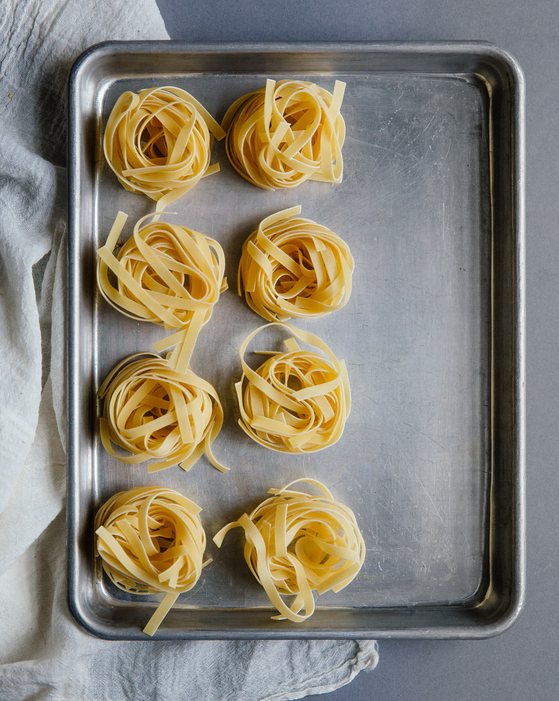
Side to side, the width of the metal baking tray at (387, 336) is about 25 cm.
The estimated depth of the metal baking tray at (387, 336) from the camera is 39 cm.
